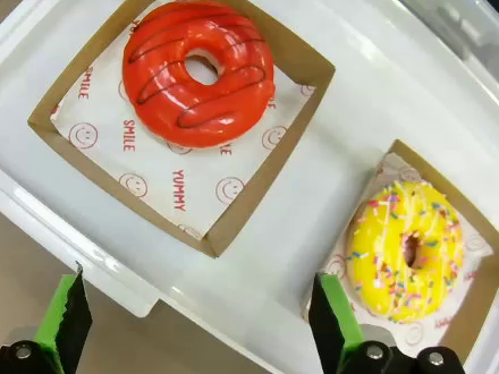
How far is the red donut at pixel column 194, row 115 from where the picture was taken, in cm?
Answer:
roughly 23 cm
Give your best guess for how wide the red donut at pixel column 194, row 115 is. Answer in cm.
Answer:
roughly 9 cm
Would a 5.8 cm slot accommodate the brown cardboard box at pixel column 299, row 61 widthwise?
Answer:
no
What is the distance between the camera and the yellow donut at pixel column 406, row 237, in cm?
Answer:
roughly 23 cm
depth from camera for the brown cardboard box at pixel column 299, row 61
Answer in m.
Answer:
roughly 0.25 m
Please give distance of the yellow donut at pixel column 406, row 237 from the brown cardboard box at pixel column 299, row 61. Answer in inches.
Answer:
roughly 5 in
